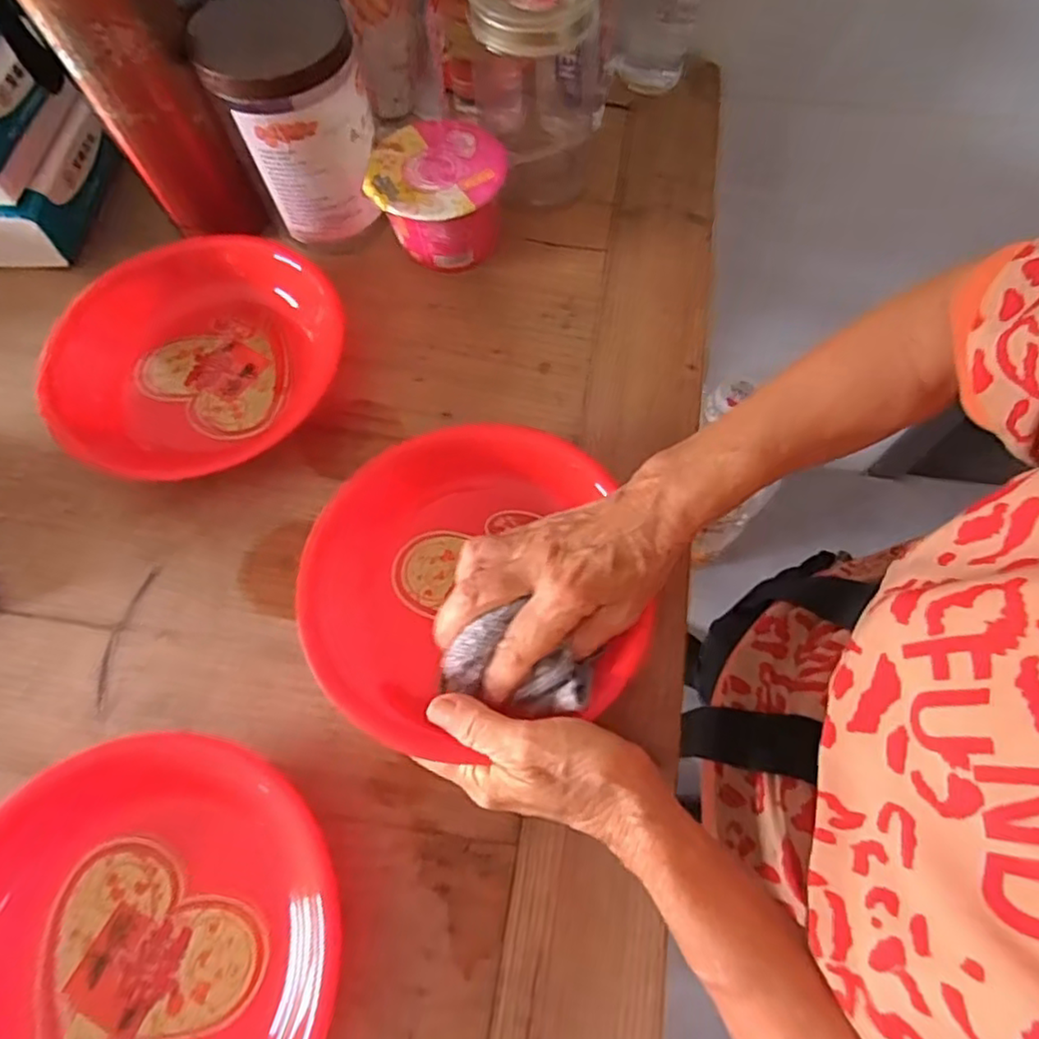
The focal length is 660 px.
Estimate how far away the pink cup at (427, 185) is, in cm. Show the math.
Opposite edges: (438, 118), (438, 270)
True size ≈ 11.6 cm
Apparent size = 270 - 118 = 152 px
Depth = focal length * true size / apparent size = 660 * 11.6 / 152 = 50.4 cm
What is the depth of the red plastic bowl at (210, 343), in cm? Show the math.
Opposite edges: (40, 357), (342, 357)
True size ≈ 20.9 cm
Apparent size = 342 - 40 = 302 px
Depth = focal length * true size / apparent size = 660 * 20.9 / 302 = 45.7 cm
